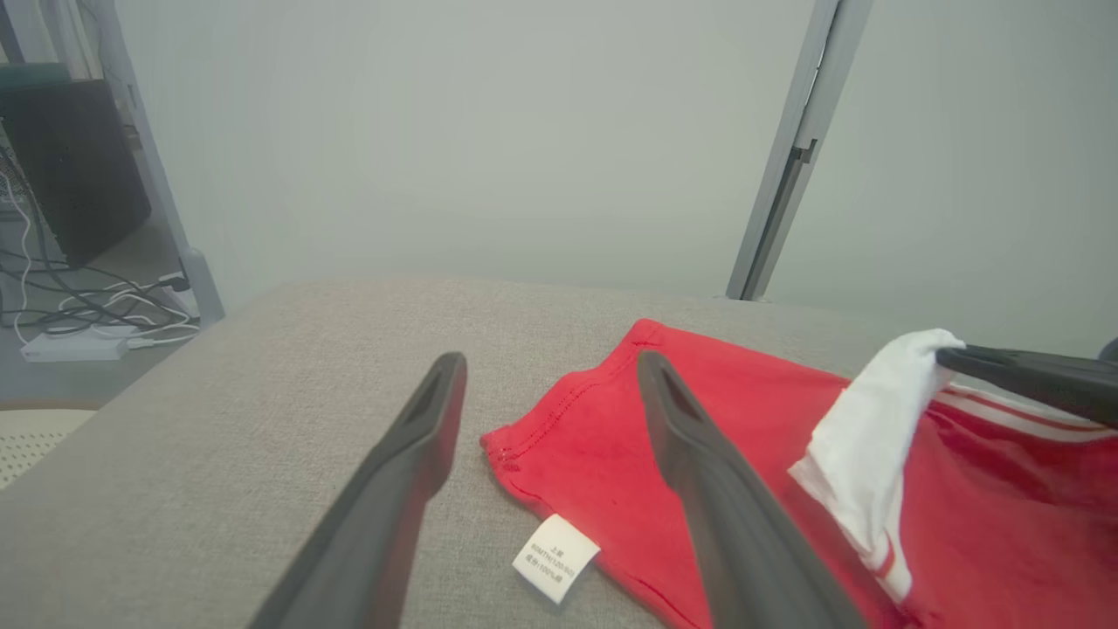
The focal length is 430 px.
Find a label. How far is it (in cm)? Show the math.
Location: (555, 557)
Edges: (533, 585), (577, 530)
Span in pixels = √((577 − 533)² + (585 − 530)²) = 70 px
Real span ≈ 2.8 cm
Depth = focal length × real span ÷ span in pixels = 430 × 2.8 ÷ 70 = 17.2 cm
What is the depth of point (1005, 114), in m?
0.568
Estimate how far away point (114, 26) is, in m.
0.546
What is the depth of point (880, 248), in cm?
68.8
